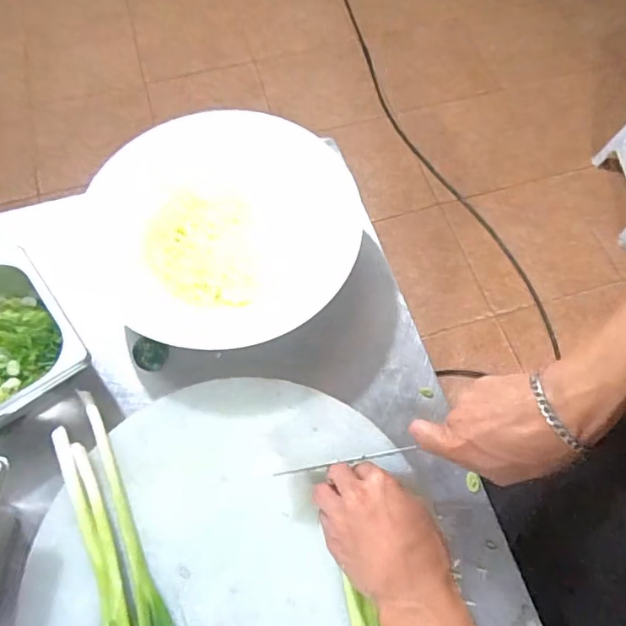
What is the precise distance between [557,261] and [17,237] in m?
1.421

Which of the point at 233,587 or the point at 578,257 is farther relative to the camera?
the point at 578,257

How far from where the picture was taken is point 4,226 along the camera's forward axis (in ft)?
2.128

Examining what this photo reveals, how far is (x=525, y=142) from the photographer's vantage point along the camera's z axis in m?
1.767

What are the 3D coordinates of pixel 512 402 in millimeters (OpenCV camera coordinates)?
(148, 67, 395)

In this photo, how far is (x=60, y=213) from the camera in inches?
25.15

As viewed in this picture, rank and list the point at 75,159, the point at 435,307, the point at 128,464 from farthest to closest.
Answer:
the point at 75,159, the point at 435,307, the point at 128,464

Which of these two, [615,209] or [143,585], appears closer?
[143,585]

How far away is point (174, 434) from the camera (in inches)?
20.38

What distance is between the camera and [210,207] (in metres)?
0.620

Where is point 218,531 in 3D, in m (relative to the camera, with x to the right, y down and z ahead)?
(-0.086, 0.197, 0.480)

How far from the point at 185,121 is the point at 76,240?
18.8 cm

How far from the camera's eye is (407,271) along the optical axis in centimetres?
156.2

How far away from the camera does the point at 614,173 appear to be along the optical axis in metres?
1.682

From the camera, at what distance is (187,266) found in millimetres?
594

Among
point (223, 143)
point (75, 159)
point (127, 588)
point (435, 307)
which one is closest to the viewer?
point (127, 588)

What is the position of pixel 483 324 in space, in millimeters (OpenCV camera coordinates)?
(477, 32, 1486)

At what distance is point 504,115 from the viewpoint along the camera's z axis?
1.839 meters

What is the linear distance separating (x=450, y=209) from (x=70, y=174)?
1319mm

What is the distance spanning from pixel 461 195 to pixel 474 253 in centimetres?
22.8

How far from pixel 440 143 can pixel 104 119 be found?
1210 millimetres

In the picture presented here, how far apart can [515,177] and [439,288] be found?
486 mm

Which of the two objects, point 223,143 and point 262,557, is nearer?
point 262,557
